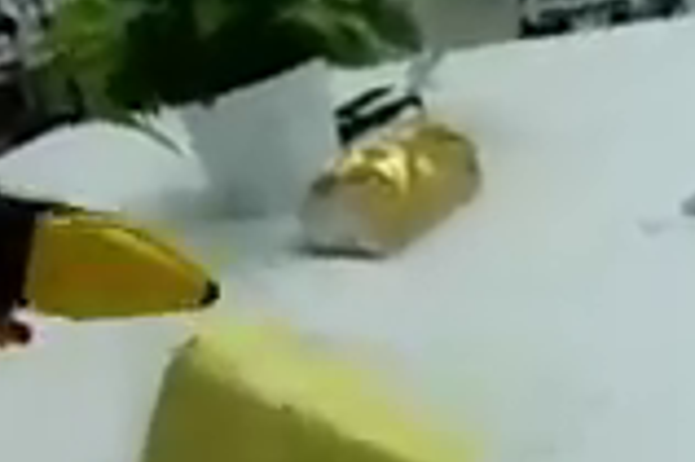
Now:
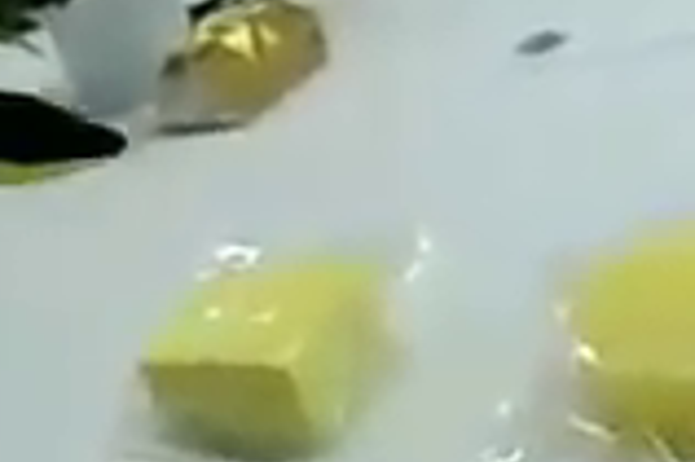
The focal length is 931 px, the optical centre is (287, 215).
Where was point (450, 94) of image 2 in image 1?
[608, 246]
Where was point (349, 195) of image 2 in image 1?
[503, 351]
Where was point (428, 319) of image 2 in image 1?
out of view
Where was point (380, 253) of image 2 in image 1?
[537, 423]
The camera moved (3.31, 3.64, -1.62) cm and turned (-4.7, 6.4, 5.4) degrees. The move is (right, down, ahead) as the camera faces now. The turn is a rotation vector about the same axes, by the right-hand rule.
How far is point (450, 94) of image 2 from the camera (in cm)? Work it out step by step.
Same point in image 1: (608, 246)
Lens distortion: too large to triangulate
Depth ≈ 62.9 cm
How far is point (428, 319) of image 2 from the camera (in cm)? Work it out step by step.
Same point in image 1: out of view, so can't triangulate
Depth ≈ 40.1 cm
